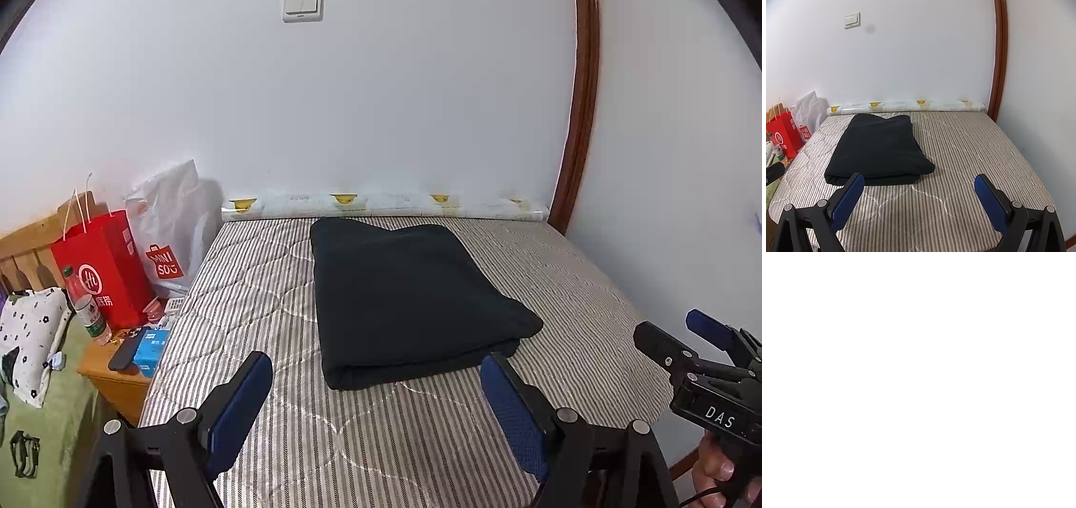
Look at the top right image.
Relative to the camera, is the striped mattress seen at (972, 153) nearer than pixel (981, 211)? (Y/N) N.
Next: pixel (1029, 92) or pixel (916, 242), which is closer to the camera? pixel (916, 242)
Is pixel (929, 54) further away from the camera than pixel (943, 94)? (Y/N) N.
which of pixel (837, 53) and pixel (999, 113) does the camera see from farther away pixel (999, 113)
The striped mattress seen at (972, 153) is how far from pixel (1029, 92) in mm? 395
